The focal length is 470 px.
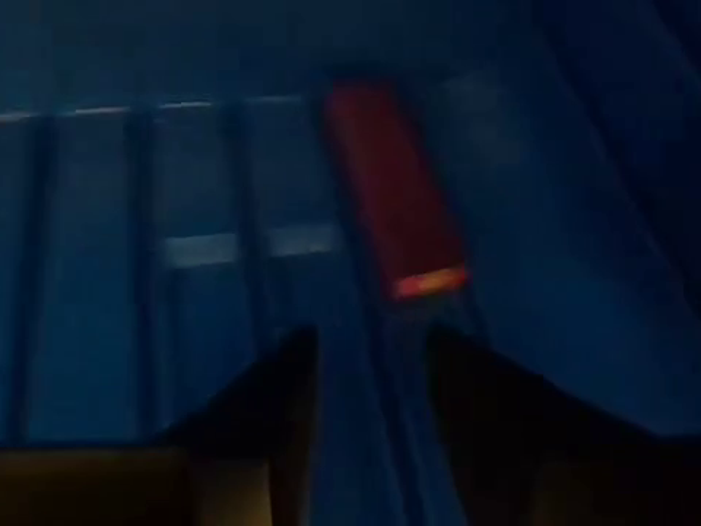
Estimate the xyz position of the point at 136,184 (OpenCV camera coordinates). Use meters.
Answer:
(-0.069, -0.025, 0.150)

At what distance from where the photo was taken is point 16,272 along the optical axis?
135 millimetres

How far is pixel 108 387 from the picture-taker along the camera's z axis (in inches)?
4.84

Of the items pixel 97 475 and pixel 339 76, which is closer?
pixel 97 475

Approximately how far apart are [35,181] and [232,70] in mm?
74

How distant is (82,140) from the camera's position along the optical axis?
0.509 ft

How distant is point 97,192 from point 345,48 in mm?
97

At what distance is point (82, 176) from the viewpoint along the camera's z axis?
0.150 meters

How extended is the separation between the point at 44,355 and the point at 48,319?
1.1 centimetres

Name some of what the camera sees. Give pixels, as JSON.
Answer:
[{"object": "reddish block", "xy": [395, 190]}]

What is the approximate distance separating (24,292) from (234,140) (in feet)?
0.260

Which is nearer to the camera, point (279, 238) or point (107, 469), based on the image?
point (107, 469)

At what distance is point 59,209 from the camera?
14.4 cm

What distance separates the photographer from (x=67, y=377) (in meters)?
0.123

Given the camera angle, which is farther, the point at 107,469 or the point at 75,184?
the point at 75,184

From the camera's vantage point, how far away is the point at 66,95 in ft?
0.513

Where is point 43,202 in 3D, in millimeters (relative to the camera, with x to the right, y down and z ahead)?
(-97, -19, 145)

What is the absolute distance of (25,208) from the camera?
0.144 metres
